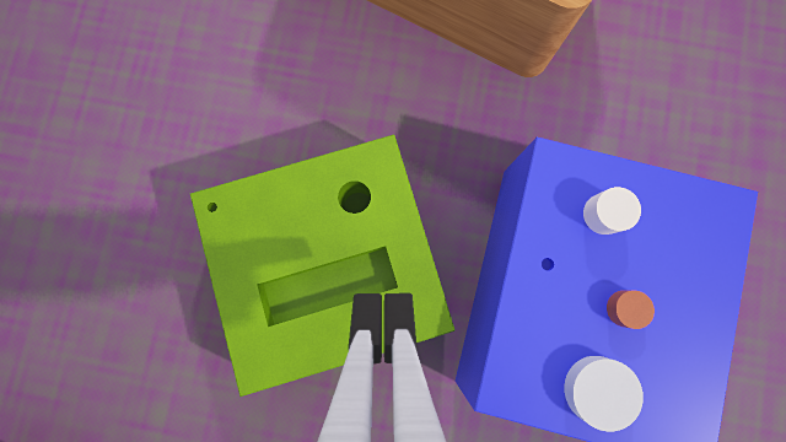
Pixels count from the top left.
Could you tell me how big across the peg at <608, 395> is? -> 25 mm
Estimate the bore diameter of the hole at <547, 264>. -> 5 mm
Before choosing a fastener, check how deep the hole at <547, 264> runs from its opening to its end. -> 4 mm
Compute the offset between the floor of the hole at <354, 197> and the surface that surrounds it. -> 28 mm
